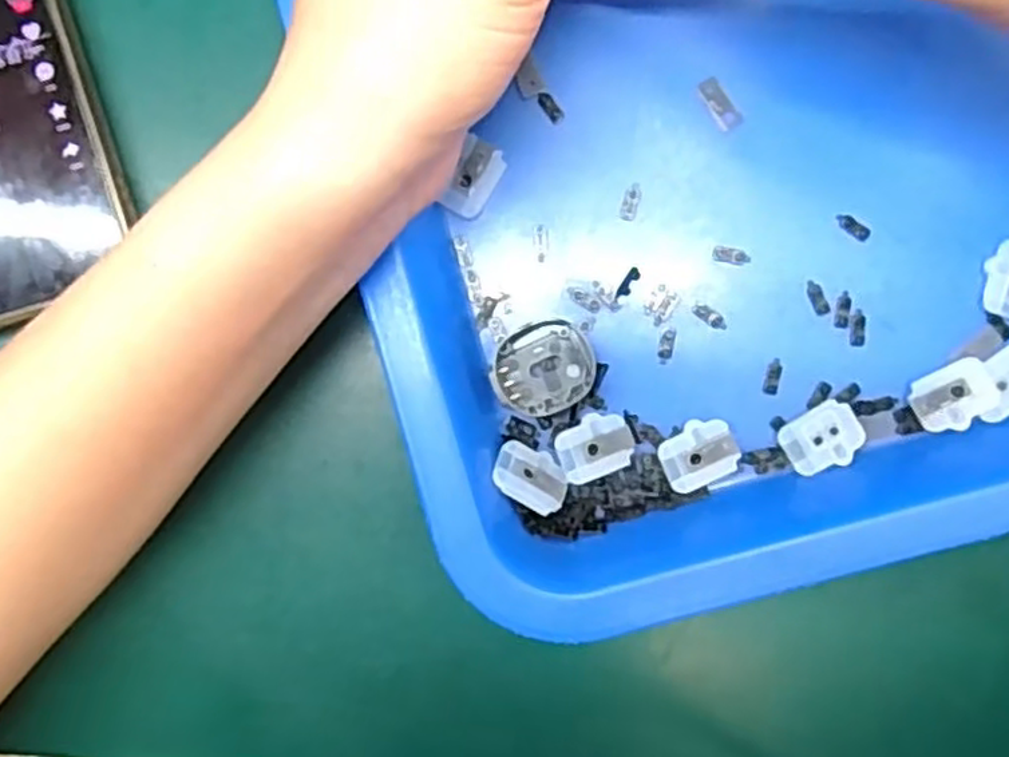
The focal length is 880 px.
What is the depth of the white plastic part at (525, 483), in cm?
24.4
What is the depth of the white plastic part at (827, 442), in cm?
24.8
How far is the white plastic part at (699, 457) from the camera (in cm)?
24.8
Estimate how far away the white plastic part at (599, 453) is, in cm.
24.9
